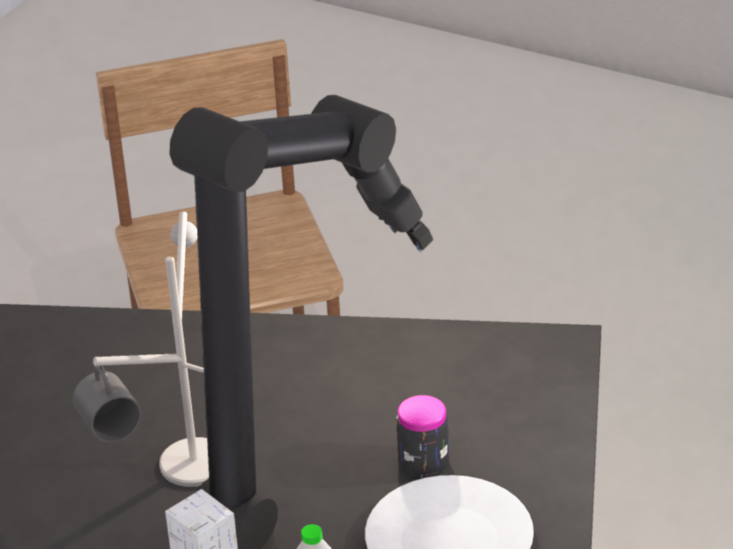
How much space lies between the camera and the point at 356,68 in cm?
620.2

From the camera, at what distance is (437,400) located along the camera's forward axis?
3.394 m

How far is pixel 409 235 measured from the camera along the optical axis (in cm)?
331.1

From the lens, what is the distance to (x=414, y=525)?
332.2cm

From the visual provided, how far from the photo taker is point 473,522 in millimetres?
3320

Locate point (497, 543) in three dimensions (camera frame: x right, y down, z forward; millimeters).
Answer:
(202, 417, 3280)

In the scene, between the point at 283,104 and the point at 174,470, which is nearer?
the point at 174,470

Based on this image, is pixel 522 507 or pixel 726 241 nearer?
pixel 522 507

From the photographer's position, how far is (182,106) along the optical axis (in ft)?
15.270

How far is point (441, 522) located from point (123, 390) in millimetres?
538

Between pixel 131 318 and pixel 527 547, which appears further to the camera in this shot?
pixel 131 318

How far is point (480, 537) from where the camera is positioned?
3293mm

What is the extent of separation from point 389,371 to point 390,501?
35.4 centimetres

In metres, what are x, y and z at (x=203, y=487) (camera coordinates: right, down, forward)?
(-0.247, 0.323, 3.215)

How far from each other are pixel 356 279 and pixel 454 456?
1.927m

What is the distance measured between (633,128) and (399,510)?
2.738 m

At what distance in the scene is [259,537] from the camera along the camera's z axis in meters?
3.213
